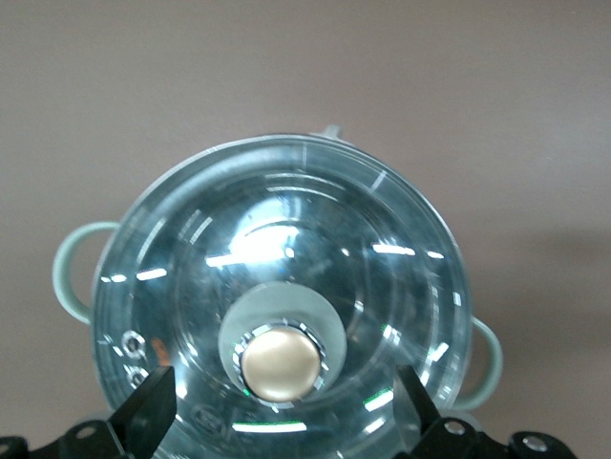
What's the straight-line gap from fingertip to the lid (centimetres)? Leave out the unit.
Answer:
4.2
